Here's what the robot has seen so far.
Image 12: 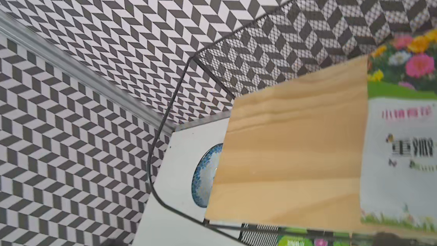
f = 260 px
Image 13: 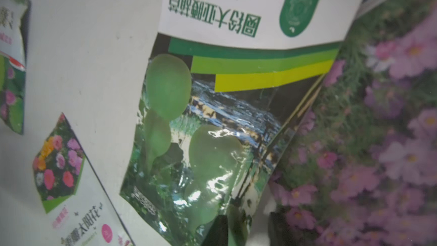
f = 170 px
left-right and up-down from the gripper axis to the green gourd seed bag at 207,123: 21 millimetres left, 41 millimetres up
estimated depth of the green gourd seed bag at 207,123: 102 millimetres
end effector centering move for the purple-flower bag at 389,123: 61 millimetres right, 55 millimetres up
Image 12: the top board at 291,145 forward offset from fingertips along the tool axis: 131 millimetres
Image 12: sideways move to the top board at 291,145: 56 millimetres right
